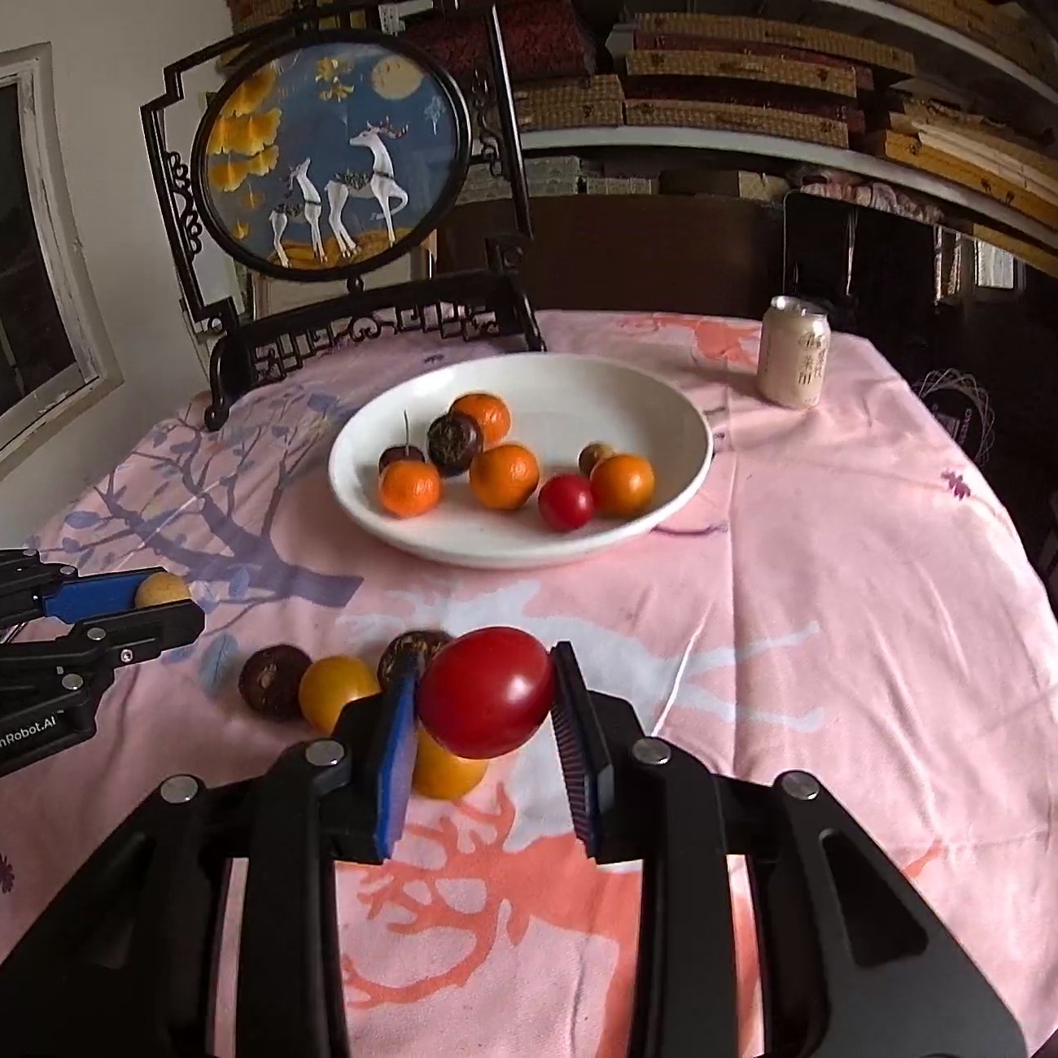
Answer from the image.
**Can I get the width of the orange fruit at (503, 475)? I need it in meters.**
Side to side, the width of the orange fruit at (503, 475) is about 0.041 m.

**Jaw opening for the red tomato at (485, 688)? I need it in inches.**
The red tomato at (485, 688) measures 1.3 in across.

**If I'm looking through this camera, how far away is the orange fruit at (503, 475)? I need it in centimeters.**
The camera sees the orange fruit at (503, 475) at a depth of 28.3 cm.

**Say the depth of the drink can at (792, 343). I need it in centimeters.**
The depth of the drink can at (792, 343) is 34.6 cm.

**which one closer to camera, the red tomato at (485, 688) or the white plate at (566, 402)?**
Looking at the red tomato at (485, 688) and the white plate at (566, 402), what sits nearer the lens is the red tomato.

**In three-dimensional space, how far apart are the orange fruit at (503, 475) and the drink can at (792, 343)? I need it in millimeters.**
In the real scene, the orange fruit at (503, 475) and the drink can at (792, 343) are separated by 285 mm, point to point.

